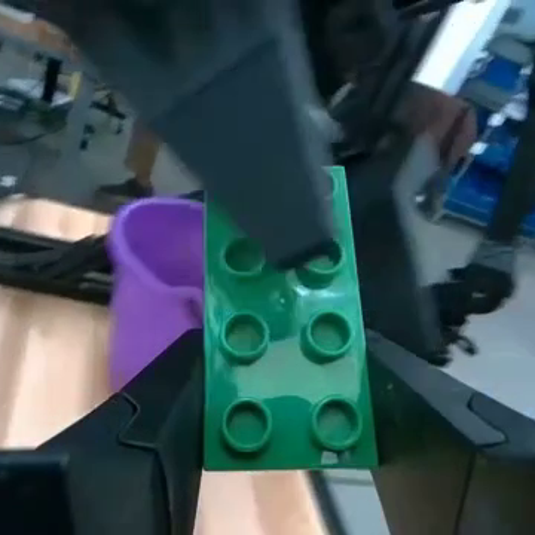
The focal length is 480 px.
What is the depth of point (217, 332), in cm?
9.2
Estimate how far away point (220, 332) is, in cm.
8.9
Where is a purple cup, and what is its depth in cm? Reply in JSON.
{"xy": [156, 235], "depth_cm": 41.2}
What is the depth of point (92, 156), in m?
2.68
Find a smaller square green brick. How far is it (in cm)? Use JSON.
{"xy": [289, 413], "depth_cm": 8.7}
